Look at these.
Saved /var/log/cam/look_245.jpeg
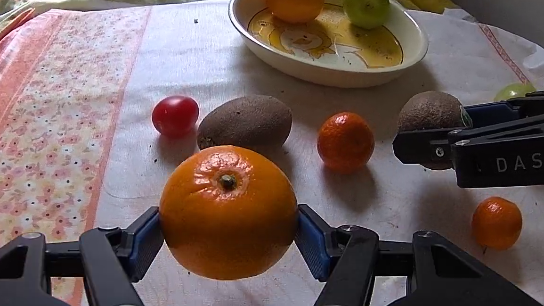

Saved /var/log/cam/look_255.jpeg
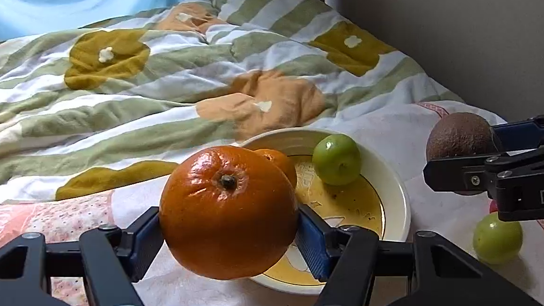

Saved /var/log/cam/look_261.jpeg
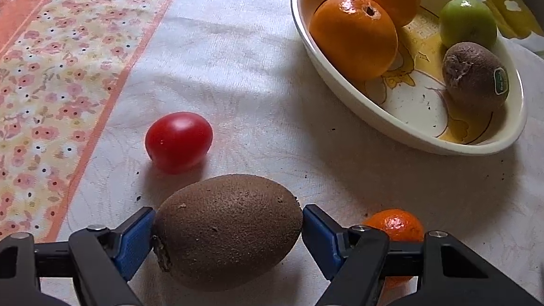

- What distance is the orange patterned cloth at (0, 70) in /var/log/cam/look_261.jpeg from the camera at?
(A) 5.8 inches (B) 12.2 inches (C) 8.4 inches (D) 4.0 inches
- (C)
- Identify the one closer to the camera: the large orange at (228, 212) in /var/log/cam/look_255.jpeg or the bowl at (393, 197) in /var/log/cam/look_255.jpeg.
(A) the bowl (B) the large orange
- (B)
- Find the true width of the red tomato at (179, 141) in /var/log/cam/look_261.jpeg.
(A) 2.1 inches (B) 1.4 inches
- (B)
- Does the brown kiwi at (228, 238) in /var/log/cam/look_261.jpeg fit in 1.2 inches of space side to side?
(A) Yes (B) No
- (B)
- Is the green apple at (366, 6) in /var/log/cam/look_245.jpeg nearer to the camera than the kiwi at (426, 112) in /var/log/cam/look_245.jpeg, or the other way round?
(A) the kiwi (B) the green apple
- (A)
